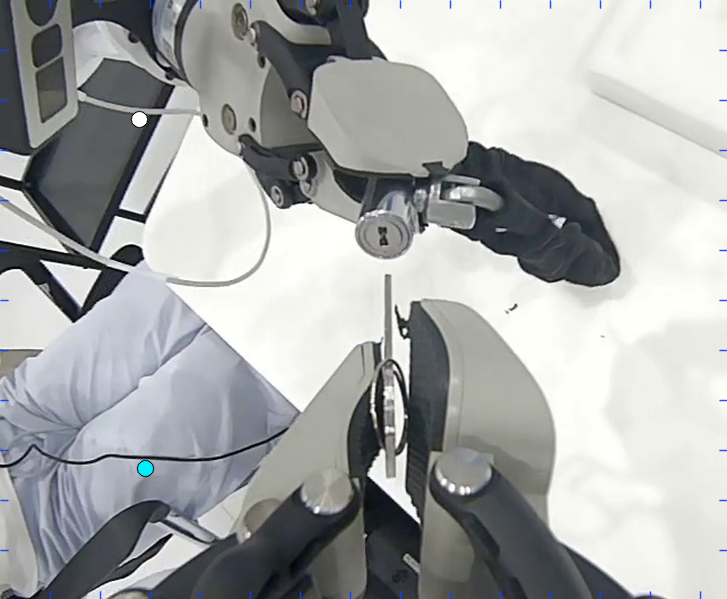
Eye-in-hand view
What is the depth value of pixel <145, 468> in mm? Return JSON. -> {"answer_mm": 756}
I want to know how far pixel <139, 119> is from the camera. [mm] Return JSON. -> {"answer_mm": 1108}
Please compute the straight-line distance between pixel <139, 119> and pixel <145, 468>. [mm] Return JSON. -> {"answer_mm": 693}
